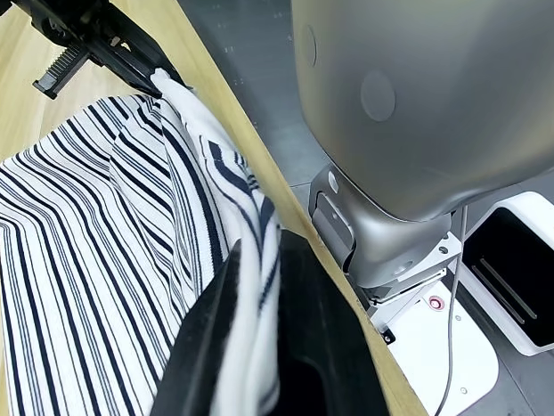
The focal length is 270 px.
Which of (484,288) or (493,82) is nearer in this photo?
(493,82)

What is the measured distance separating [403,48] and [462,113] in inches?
1.29

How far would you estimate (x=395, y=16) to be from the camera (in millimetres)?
100

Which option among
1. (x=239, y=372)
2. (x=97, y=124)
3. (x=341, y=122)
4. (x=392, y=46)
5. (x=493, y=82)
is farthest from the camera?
(x=97, y=124)

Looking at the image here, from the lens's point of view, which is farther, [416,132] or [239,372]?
[416,132]

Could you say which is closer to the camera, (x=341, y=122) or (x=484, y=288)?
(x=341, y=122)

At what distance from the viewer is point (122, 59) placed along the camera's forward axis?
0.202 m

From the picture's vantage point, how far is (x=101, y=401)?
13.9cm

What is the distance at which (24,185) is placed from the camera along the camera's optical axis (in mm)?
256

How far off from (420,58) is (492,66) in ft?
0.079

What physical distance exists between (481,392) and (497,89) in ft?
2.444

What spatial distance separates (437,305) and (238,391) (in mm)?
741

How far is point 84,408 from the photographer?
0.456 feet

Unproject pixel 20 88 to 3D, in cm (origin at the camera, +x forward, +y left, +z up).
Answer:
(41.0, 38.2, 17.8)

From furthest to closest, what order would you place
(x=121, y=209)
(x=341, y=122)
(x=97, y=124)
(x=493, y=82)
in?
(x=97, y=124)
(x=121, y=209)
(x=341, y=122)
(x=493, y=82)

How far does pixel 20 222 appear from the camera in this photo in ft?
0.743

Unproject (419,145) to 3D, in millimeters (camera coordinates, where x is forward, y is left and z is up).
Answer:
(114, -59, 26)

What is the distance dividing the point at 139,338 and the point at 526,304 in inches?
34.25

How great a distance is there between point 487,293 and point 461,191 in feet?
2.746

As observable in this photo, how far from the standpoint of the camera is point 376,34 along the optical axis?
0.365 feet

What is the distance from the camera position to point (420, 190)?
0.419 ft

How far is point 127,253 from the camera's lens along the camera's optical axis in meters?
0.188

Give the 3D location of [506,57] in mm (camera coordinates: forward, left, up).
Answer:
(77, -64, 42)
